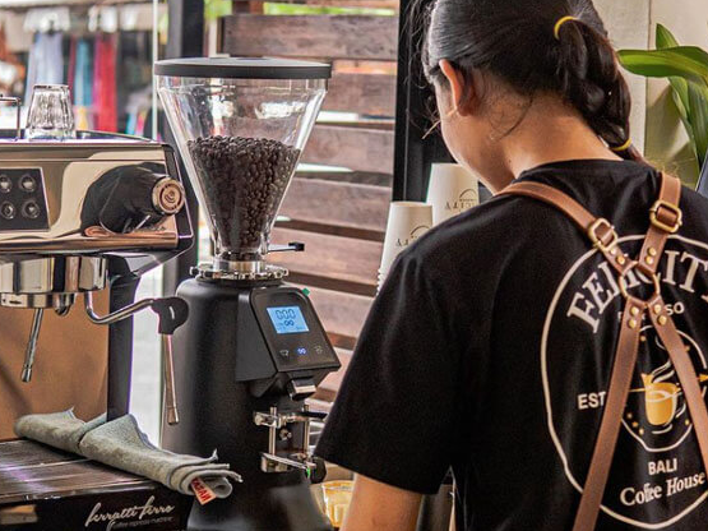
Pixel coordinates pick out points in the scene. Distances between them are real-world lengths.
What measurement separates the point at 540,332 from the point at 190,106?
2.89 feet

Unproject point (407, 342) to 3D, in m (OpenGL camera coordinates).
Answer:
(0.05, -0.07, -1.14)

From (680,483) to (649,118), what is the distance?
140 cm

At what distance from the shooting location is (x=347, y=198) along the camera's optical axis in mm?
3655

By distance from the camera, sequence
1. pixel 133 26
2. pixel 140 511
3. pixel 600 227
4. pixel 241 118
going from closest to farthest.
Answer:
pixel 600 227
pixel 140 511
pixel 241 118
pixel 133 26

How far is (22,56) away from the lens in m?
3.76

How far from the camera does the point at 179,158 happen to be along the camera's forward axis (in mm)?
3247

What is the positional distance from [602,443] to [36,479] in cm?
70

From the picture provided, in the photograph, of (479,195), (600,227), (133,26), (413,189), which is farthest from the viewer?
(133,26)

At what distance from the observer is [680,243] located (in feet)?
3.90

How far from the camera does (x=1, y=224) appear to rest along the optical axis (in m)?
1.44

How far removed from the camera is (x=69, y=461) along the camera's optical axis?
1612 mm

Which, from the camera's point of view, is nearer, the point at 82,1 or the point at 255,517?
the point at 255,517

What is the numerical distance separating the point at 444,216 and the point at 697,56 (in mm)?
531

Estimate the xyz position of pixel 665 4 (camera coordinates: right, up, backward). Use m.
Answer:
(0.60, 0.50, -2.48)

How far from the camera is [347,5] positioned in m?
3.64

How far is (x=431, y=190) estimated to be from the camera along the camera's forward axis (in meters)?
2.40

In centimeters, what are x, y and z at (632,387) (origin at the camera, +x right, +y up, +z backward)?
(25, -11, -116)

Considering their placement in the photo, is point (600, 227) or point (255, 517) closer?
point (600, 227)

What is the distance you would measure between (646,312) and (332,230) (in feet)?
8.67

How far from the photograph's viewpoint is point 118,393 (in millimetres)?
1753

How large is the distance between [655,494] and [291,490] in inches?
25.3

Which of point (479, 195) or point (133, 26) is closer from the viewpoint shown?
point (479, 195)
